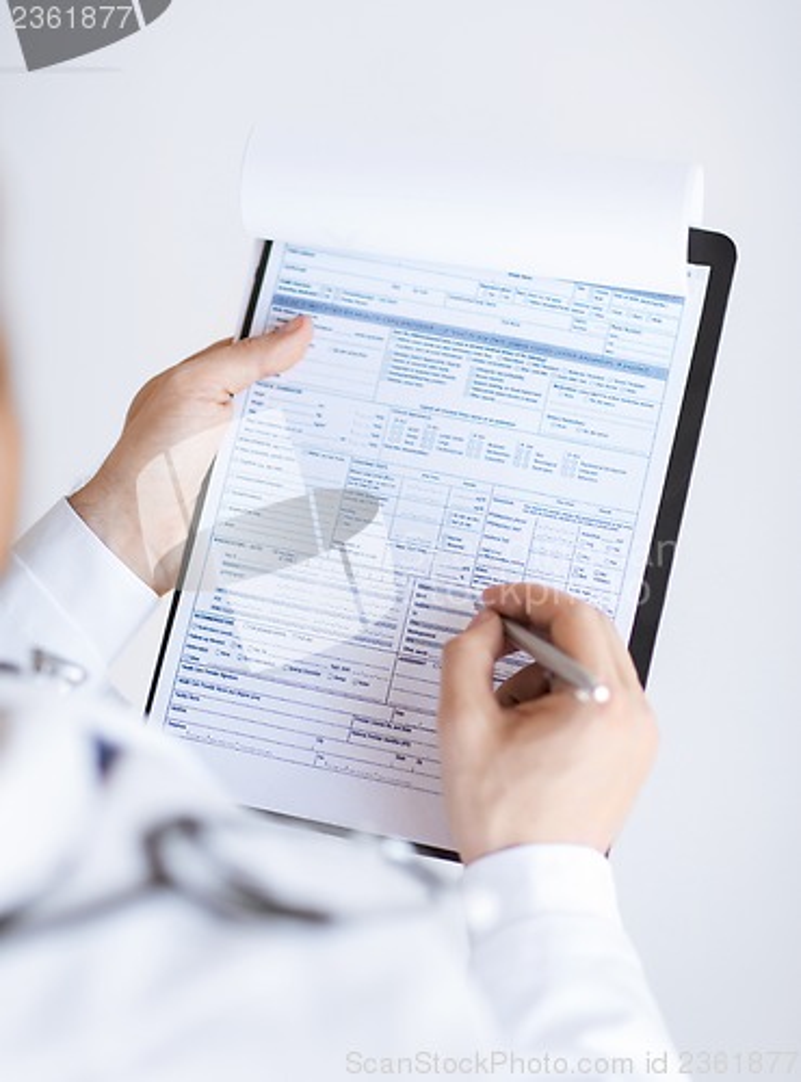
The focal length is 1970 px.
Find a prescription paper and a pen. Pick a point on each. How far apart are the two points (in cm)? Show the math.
Prescription paper: pixel (412, 516), depth ~ 92.7 cm
Pen: pixel (557, 663), depth ~ 83.8 cm
Gap across the image ~ 8.8 cm
Depth gap = 92.7 - 83.8 = 8.9 cm
Distance = sqrt(gap across the image**2 + depth gap**2) = sqrt(8.8**2 + 8.9**2) = 12.5 cm
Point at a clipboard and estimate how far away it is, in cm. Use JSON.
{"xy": [382, 732], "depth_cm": 91.5}
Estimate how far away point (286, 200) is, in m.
0.928
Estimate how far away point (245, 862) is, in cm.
64.1
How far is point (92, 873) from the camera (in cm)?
62.5
